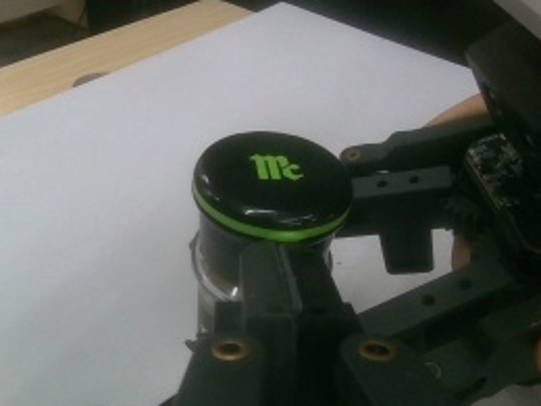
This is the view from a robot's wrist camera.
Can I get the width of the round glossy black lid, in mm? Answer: 33 mm
